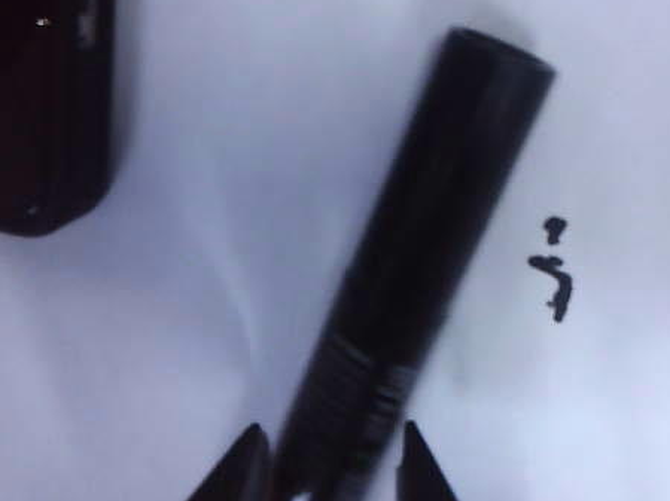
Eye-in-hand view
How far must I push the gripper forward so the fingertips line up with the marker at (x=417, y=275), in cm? 1.3 cm
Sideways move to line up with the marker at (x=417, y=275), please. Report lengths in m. Right: 0.011 m
